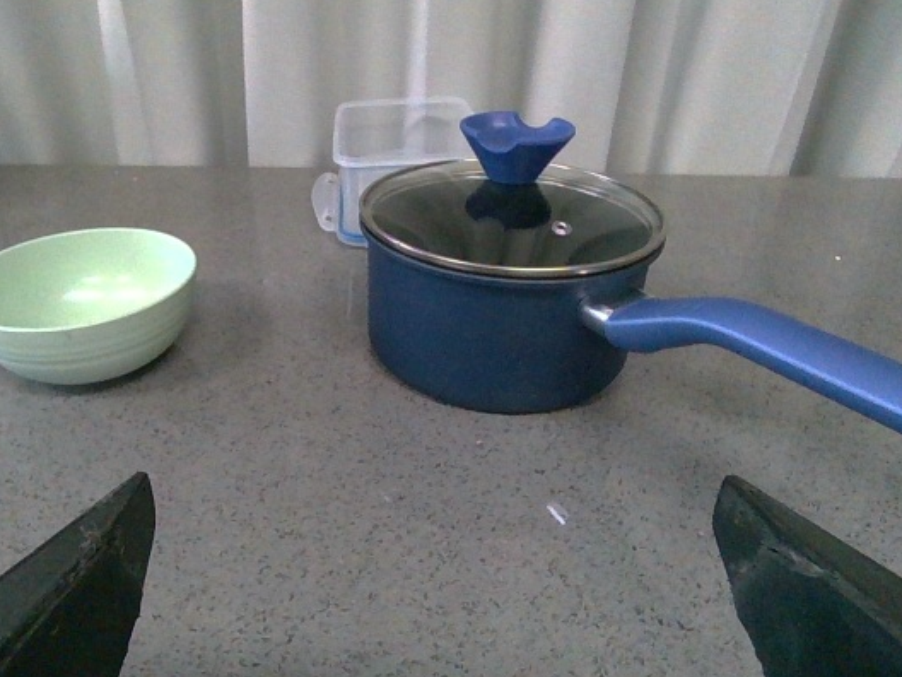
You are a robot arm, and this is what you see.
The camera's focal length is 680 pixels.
end effector lateral offset to the green bowl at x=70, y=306 (centimetres; use signs: + is left) = 20
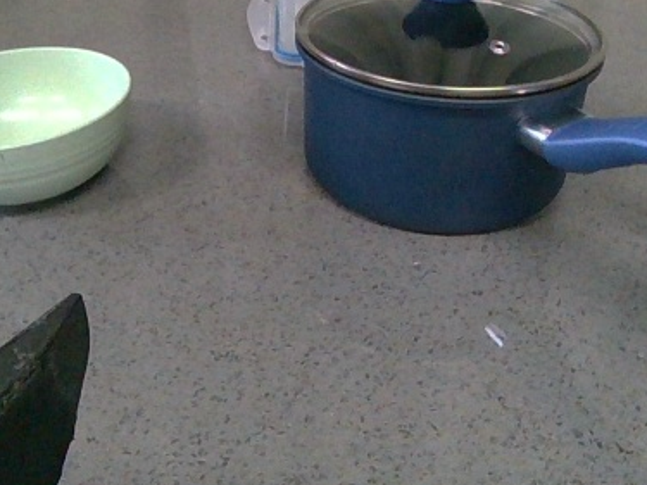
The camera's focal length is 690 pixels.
end effector lateral offset to the green bowl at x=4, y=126 (centimetres; count left as positive) = 20
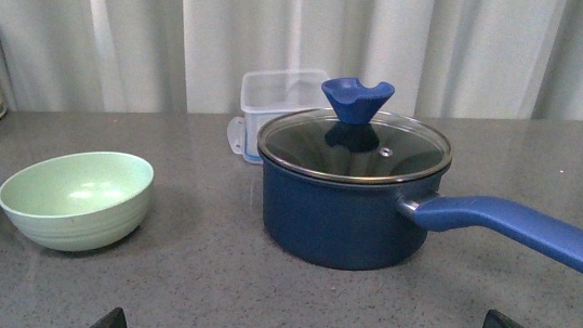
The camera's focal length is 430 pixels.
end effector lateral offset to the green bowl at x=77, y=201 (centimetres; positive means left) = 19
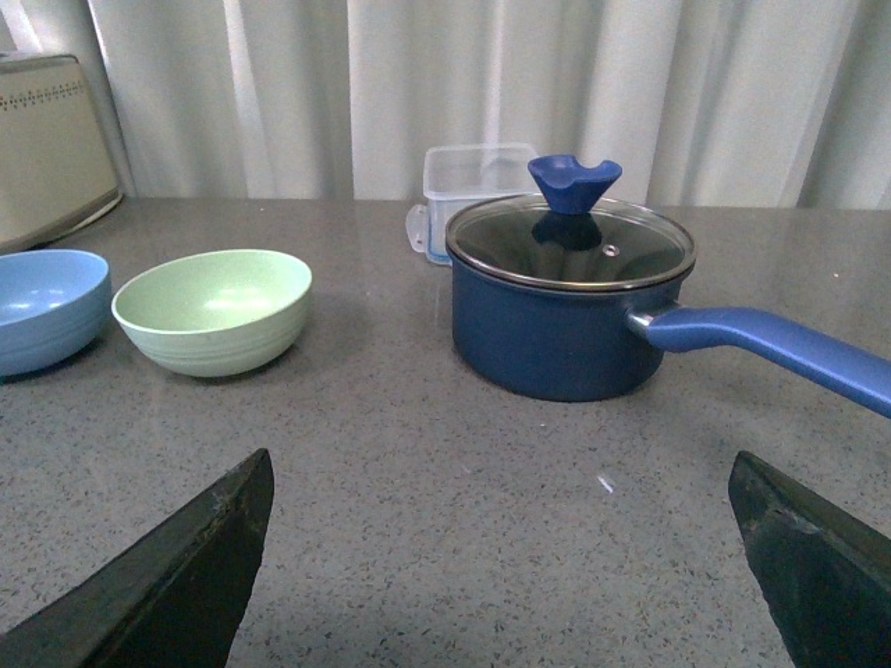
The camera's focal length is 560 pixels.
end effector lateral offset to the green bowl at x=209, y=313 (centimetres; positive means left) = 19
